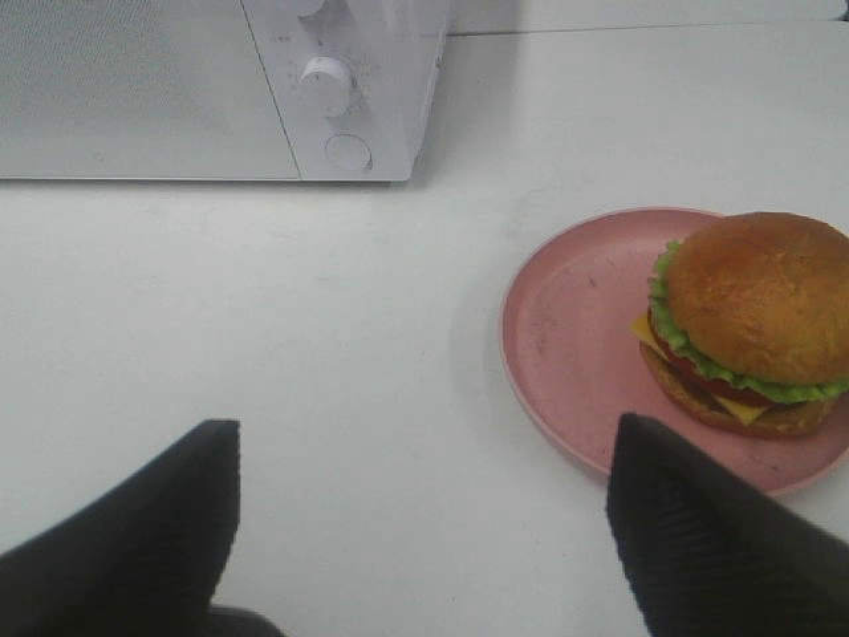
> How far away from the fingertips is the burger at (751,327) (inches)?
roughly 10 in
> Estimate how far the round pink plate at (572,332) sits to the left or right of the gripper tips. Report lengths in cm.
right: 10 cm
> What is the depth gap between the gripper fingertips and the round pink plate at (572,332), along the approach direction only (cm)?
roughly 29 cm
